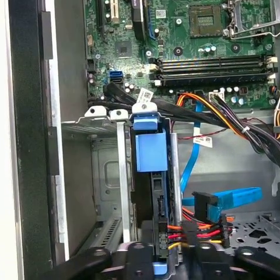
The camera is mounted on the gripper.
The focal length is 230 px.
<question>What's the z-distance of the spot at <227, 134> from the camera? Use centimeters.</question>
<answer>About 31.1 centimeters.</answer>
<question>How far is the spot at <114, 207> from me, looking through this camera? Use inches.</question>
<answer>About 12.4 inches.</answer>
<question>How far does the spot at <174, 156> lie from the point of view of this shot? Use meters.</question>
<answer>About 0.170 meters.</answer>
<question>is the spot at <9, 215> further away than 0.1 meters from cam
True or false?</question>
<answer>True.</answer>
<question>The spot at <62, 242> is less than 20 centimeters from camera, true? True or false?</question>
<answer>True.</answer>
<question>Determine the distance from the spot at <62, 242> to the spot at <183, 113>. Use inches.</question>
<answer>About 6.3 inches.</answer>
